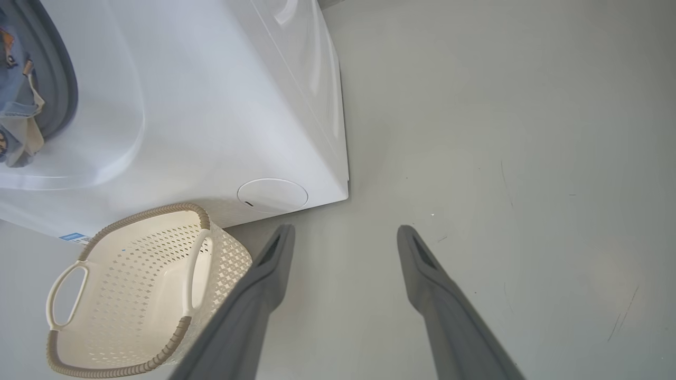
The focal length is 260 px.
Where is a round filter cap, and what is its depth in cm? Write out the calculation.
Location: (272, 195)
Edge pixels: (239, 188), (306, 203)
Size in pixels = √((306 - 239)² + (203 - 188)²) = 69 px
Actual size ≈ 11.0 cm
Depth = focal length × actual size / size in pixels = 260 × 11.0 / 69 = 41.4 cm
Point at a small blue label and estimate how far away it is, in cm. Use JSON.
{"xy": [72, 236], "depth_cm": 47.3}
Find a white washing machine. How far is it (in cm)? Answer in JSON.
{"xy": [210, 105], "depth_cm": 25.3}
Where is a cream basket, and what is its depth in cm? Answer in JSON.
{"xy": [147, 214], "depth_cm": 41.2}
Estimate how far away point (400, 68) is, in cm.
56.8
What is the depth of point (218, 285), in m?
0.331
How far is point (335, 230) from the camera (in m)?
0.432
